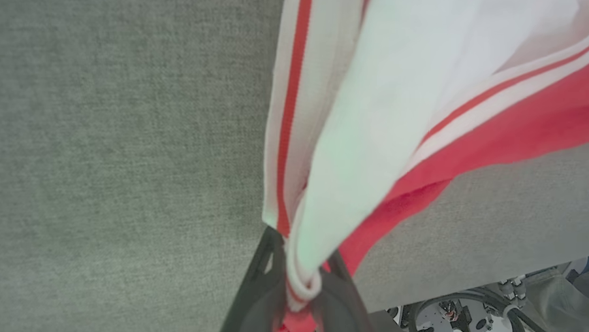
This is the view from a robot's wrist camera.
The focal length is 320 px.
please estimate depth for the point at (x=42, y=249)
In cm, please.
13.3 cm
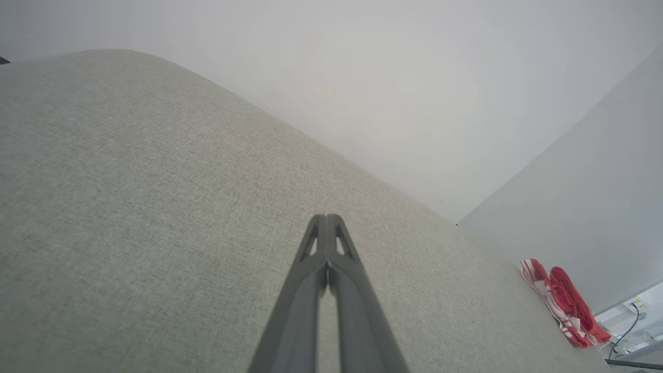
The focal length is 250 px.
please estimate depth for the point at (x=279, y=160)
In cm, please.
31.5 cm
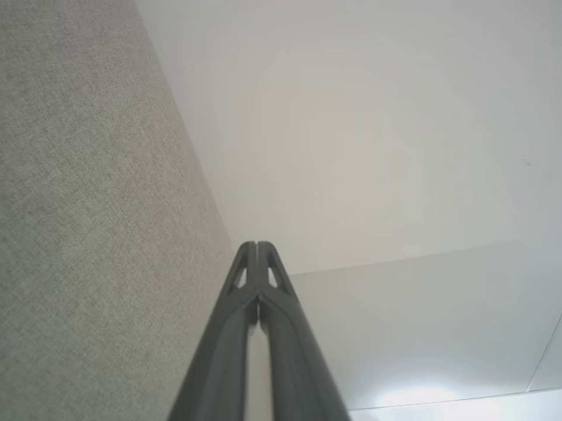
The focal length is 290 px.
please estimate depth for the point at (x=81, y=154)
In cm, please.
18.1 cm
